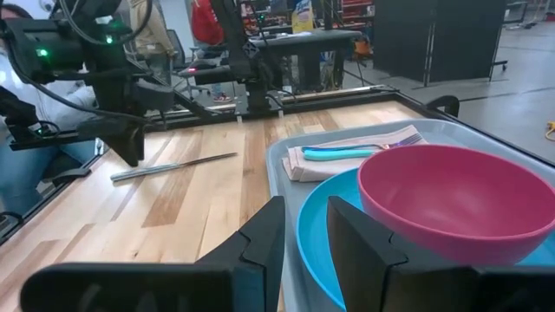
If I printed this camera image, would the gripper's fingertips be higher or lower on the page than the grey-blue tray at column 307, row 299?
In the camera image, the gripper's fingertips appear higher than the grey-blue tray at column 307, row 299.

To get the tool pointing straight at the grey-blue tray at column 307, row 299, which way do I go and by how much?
The offset is 0.015 meters right and 0.145 meters down.

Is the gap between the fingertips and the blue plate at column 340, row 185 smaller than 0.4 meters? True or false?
True.

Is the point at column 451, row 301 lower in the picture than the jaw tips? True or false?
True.

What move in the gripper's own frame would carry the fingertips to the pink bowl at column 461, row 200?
In the end effector's own frame, reaching the pink bowl at column 461, row 200 takes a move of 0.182 meters right, 0.089 meters down and 0.164 meters forward.

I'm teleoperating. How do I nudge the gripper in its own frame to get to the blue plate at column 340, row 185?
In the end effector's own frame, reaching the blue plate at column 340, row 185 takes a move of 0.068 meters right, 0.104 meters down and 0.230 meters forward.

